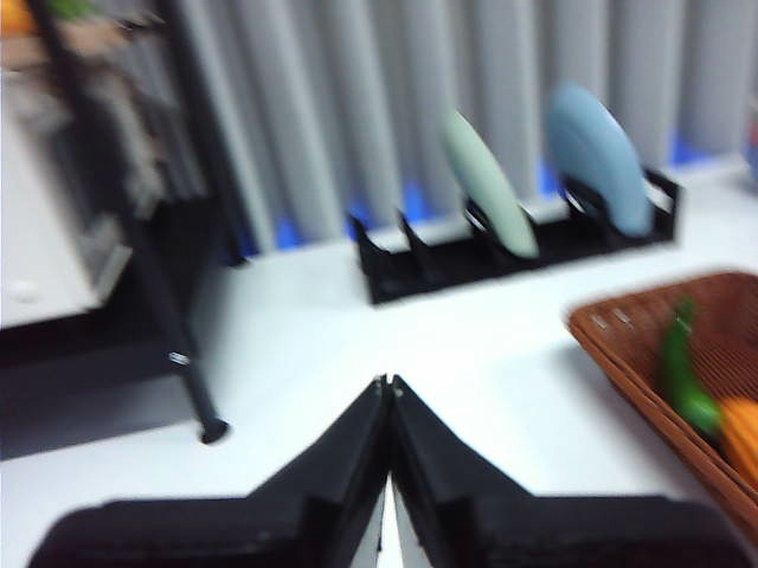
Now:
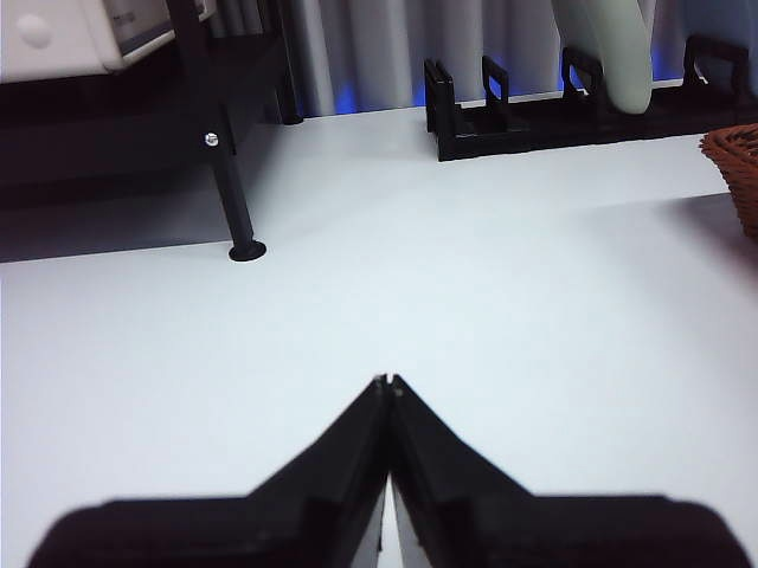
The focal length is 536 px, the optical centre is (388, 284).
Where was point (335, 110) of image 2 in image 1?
[277, 245]
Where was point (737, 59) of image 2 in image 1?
[598, 204]
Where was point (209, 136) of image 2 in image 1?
[173, 355]
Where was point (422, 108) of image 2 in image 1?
[352, 242]
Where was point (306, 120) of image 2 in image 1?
[251, 262]
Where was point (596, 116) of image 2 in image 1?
[494, 259]
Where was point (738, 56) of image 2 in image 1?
[597, 200]
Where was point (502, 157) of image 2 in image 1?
[423, 300]
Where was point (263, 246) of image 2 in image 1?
[228, 426]
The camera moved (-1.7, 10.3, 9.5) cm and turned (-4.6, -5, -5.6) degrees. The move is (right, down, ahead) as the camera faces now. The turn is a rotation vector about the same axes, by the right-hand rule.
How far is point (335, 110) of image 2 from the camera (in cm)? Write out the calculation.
In image 1: (277, 245)
Lens distortion: small
Corrected for the turn = (277, 245) rotated by (4.6, 5, 5.6) degrees = (331, 194)
Disparity in y = 194 - 110 = 84 px
Pixels from centre = 194 - 284 = -90 px
Depth = (focal length × move down - pixels from centre × move ahead) / disparity = (536 × 10.3 - (-90) × 9.5) / 84 = (5520.8 - (-855)) / 84 = 6375.8 / 84 = 75.9 cm
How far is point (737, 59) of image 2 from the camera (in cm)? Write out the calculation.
In image 1: (598, 204)
Lens distortion: small
Corrected for the turn = (598, 204) rotated by (4.6, 5, 5.6) degrees = (667, 180)
Disparity in y = 180 - 59 = 121 px
Pixels from centre = 180 - 284 = -104 px
Depth = (focal length × move down - pixels from centre × move ahead) / disparity = (536 × 10.3 - (-104) × 9.5) / 121 = (5520.8 - (-988)) / 121 = 6508.8 / 121 = 53.8 cm
